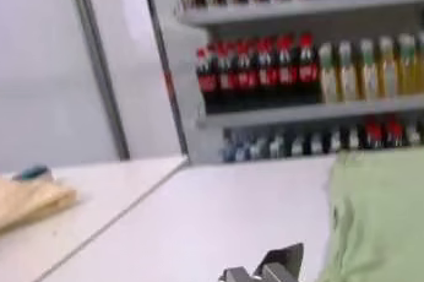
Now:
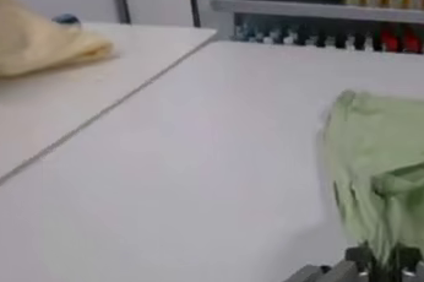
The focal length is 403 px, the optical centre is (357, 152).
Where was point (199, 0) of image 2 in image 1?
[184, 124]
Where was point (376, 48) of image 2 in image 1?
[362, 139]
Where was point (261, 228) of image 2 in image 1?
out of view
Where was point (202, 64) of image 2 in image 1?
[166, 197]
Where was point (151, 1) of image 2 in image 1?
[145, 128]
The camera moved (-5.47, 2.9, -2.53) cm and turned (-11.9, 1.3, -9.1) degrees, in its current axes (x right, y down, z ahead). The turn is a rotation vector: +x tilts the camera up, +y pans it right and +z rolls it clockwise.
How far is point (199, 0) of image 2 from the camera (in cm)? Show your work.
Match in image 1: (184, 124)
Lens distortion: small
Without the rotation = (184, 124) rotated by (11.9, -1.3, 9.1) degrees = (179, 7)
Shift in x = 179 - 199 = -20 px
Pixels from centre = 179 - 357 = -178 px
Depth = (focal length × move right - pixels from centre × move ahead) / shift = (403 × (-5.47) - (-178) × (-2.53)) / (-20) = (-2204.41 - 450.34) / (-20) = -2654.75 / (-20) = 132.7 cm
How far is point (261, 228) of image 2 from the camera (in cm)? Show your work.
Match in image 1: out of view, so can't triangulate
Depth ≈ 28.9 cm
